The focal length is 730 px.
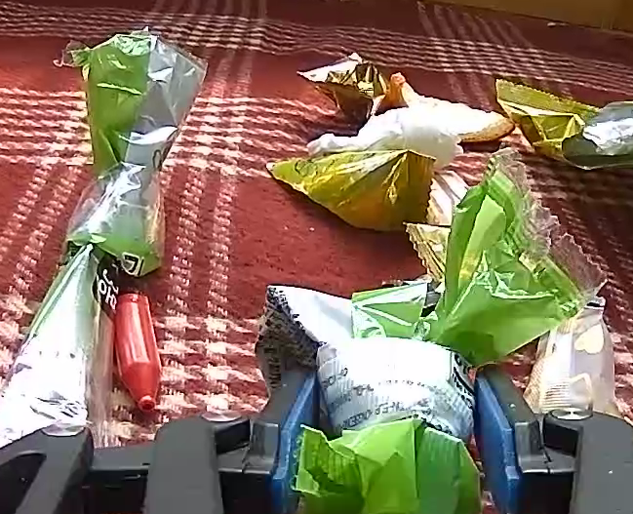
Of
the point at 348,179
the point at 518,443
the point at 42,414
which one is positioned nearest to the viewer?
the point at 518,443

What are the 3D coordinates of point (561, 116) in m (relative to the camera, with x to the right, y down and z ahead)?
(0.120, -0.069, 0.341)

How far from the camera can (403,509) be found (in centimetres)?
11.5

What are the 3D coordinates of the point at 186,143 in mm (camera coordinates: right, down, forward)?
(-58, -50, 318)

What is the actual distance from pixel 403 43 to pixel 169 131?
282 mm

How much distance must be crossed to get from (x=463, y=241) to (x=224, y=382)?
0.087m

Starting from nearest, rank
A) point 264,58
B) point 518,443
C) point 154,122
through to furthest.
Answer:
point 518,443 → point 154,122 → point 264,58

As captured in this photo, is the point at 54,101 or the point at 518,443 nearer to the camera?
the point at 518,443

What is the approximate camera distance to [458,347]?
14.5 centimetres

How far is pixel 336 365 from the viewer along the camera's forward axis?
13.7 centimetres

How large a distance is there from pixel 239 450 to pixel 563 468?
0.157 feet

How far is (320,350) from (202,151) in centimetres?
18.8

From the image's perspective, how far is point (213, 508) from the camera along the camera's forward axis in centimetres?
7.7

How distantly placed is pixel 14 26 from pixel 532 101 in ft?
1.074

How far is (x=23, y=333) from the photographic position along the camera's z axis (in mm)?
213

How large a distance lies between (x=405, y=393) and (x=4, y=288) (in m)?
0.151

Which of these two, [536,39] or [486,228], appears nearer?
[486,228]

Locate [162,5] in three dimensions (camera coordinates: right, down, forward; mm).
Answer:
(-115, -180, 501)

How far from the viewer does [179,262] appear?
0.825 ft

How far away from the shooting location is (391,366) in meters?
0.135

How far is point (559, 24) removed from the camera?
59.7 cm

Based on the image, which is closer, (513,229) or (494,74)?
(513,229)

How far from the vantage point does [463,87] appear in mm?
434
